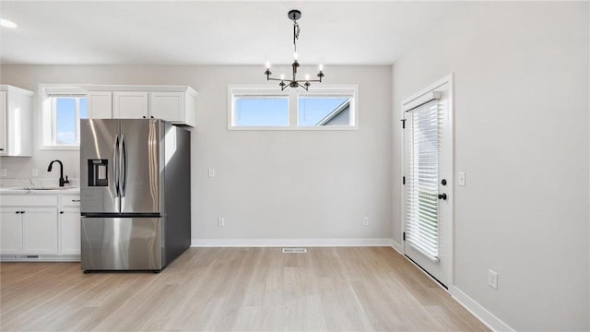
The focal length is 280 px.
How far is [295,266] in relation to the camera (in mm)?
3475

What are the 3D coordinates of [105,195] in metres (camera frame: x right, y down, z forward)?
(-2.24, 0.34, 3.32)

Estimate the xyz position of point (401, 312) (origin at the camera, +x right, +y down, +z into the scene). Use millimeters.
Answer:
(910, 1248, 2398)

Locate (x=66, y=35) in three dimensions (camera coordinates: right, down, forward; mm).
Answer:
(-2713, -1551, 3338)

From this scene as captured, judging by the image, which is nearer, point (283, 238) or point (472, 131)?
point (472, 131)

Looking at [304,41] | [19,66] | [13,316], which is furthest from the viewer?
[19,66]

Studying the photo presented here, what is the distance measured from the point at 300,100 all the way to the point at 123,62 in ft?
8.89

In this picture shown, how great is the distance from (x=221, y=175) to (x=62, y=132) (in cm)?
258

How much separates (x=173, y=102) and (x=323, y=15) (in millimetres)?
2343

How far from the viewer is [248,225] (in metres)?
4.35

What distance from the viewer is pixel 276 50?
148 inches

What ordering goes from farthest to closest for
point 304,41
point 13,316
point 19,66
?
point 19,66, point 304,41, point 13,316

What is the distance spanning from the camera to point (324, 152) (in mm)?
4363

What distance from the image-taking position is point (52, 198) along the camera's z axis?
3629 mm

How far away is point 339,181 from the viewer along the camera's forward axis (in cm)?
436

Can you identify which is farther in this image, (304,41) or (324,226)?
(324,226)

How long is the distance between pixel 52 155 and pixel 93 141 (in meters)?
1.60

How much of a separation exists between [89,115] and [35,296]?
230 cm

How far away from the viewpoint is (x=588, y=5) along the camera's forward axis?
1468mm

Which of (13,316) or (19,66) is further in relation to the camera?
(19,66)

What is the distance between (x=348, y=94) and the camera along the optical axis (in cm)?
445

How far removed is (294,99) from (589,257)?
3649 mm

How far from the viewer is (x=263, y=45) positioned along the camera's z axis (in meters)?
3.60
